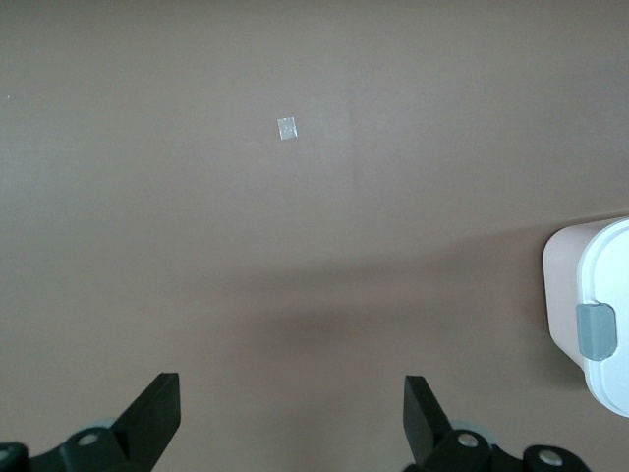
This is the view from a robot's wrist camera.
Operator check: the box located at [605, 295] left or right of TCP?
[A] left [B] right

B

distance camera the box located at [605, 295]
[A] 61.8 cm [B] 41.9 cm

B

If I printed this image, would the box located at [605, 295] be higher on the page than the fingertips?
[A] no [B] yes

B

